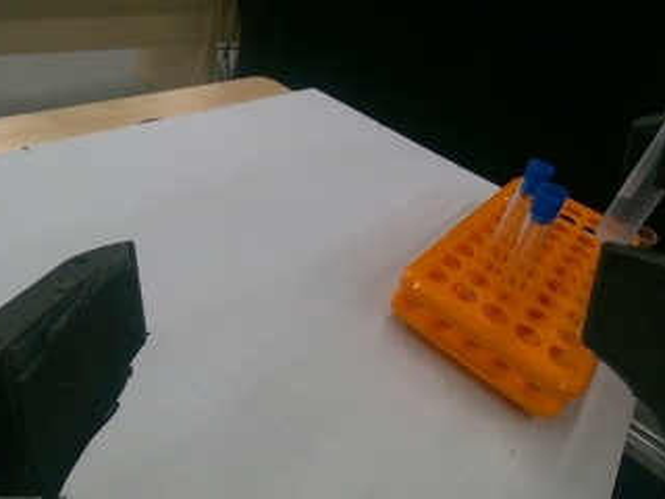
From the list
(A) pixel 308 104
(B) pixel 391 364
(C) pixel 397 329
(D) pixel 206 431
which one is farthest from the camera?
(A) pixel 308 104

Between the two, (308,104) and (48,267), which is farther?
(308,104)

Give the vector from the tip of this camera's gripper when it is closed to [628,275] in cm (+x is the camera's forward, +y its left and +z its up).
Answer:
(-3.0, -4.7, -0.3)

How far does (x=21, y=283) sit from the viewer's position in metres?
0.278

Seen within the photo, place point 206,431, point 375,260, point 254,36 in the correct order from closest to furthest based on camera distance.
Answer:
point 206,431 < point 375,260 < point 254,36

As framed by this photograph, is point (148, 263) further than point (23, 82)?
No

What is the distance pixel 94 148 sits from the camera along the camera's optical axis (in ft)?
1.359

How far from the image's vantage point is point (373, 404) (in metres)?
0.274

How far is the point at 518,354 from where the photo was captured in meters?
0.268

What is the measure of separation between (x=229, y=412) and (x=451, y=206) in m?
0.327

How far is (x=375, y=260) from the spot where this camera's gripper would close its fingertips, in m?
0.271

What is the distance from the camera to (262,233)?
14.74 inches

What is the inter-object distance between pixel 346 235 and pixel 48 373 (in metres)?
0.344

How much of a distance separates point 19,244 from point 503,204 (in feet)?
1.270

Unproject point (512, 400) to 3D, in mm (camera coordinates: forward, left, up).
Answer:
(301, -118, -99)

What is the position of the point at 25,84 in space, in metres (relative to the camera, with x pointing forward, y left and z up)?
(1.822, 1.279, 0.691)

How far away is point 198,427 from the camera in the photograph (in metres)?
0.236

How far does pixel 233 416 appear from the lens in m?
0.246

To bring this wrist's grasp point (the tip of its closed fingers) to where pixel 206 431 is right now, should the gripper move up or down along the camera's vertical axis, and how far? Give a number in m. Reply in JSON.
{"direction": "down", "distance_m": 0.094}

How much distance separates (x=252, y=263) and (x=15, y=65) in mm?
2231

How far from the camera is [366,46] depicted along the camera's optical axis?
129.9cm

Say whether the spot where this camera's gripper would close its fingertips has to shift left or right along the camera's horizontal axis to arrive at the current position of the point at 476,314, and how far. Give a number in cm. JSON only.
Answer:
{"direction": "right", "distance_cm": 8.4}

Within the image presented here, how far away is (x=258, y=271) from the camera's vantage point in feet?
1.115

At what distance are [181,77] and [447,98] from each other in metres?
1.277

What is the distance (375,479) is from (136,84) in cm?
224.2

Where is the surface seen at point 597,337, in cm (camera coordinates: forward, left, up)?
(8.9, -5.2, -1.7)

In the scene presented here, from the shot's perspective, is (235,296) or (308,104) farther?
(308,104)
